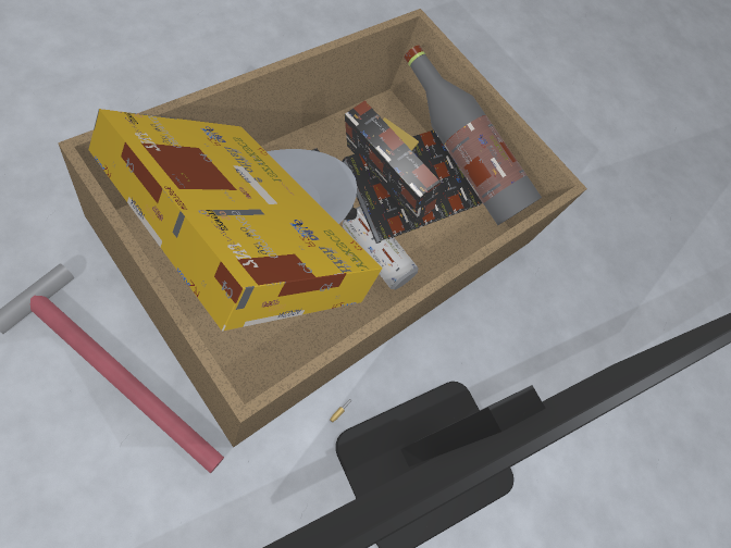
am i right that the bottle near (473, 142) is further from camera than the box near (231, 219)
Reply YES or NO.
YES
How much distance separates the camera from the point at (408, 266)? I need it in cm. No need to be exact. Say it as you would aloud.
eighty-four centimetres
Compute the depth of the point at (522, 106) in camera coordinates. I need it in cm. No need to be exact. Say it as you would aloud.
one hundred fourteen centimetres
From this vantage point, how far off is the can near (382, 252)? I need it in cm. No need to be exact. Say it as you would aloud.
eighty-five centimetres
The point at (292, 344) is how far from the camera? I need it in cm. No need to be exact. Say it as you would aloud.
eighty centimetres
Let me know the depth of the point at (713, 86). I need it in cm. No need to be exact. Say it as you would aloud.
one hundred thirty-two centimetres
